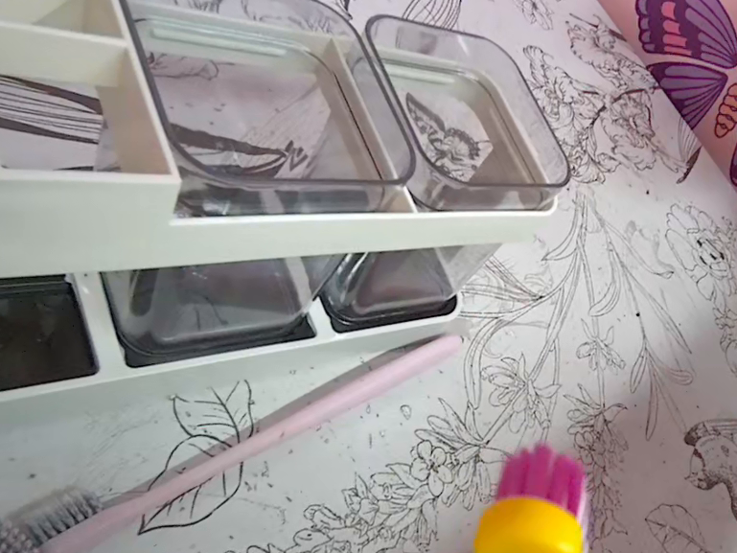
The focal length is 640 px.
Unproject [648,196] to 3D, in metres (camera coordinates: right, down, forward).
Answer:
(0.232, -0.064, 0.503)

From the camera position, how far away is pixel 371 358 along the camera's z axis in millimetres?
308

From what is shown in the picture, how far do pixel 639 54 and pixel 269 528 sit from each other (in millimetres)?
644

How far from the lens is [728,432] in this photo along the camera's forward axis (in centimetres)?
38.4

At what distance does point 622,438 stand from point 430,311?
0.134 metres

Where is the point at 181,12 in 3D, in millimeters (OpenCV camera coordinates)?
(-53, -75, 225)

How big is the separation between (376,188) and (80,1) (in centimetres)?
8.7

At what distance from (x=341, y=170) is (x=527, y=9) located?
433 mm

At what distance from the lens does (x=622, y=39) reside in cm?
65.6

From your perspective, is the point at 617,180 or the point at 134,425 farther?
the point at 617,180

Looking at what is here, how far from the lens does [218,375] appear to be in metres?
0.266

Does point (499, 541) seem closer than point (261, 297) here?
Yes

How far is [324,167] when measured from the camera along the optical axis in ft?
0.719

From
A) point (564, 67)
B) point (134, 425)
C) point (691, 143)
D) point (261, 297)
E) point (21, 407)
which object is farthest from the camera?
point (691, 143)

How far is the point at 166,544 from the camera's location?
235 mm

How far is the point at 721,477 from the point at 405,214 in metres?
0.282

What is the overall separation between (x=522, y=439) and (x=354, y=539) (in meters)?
0.100

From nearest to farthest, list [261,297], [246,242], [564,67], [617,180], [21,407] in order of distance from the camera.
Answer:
[246,242] < [21,407] < [261,297] < [617,180] < [564,67]

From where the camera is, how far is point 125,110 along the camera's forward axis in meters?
0.190

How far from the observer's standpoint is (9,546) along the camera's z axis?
0.721 ft

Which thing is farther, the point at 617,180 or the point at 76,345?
the point at 617,180

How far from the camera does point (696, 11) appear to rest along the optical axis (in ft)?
2.078

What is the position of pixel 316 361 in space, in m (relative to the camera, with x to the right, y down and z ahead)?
(-0.019, 0.035, 0.291)
